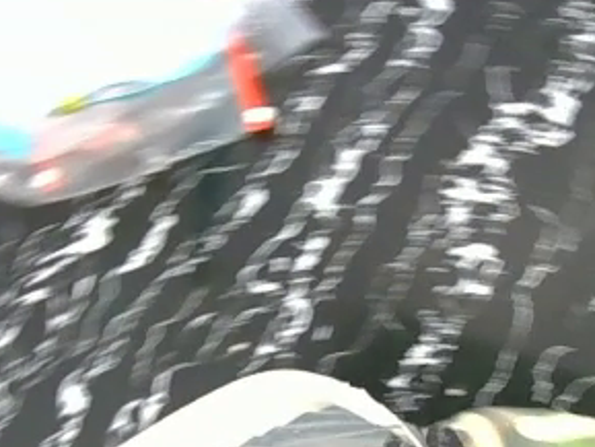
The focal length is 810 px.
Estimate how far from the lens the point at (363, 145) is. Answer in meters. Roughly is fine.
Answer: 0.63 meters
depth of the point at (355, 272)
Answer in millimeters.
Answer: 559 millimeters
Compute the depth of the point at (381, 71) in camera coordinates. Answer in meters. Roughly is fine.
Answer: 0.67 meters
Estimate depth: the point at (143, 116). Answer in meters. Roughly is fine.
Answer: 0.69 meters
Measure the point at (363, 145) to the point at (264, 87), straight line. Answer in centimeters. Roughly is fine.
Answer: 12 centimeters
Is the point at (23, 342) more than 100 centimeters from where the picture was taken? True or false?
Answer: False
